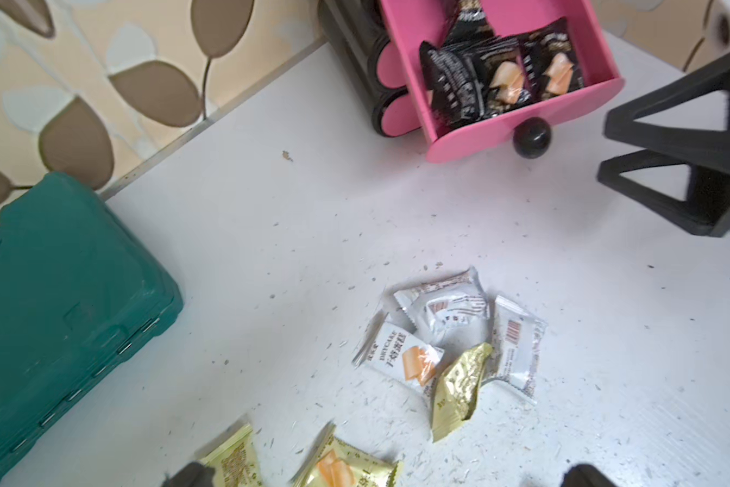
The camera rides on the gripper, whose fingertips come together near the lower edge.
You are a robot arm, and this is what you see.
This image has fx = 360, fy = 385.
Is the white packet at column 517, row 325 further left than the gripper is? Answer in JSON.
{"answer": false}

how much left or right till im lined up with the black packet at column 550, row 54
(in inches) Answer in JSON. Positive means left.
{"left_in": -5.4}

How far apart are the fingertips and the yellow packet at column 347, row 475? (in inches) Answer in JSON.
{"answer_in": 8.5}

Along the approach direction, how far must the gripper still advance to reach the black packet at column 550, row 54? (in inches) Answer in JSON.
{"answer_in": 11.6}

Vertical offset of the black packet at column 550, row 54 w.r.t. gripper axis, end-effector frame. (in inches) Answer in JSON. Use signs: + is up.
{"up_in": 4.2}

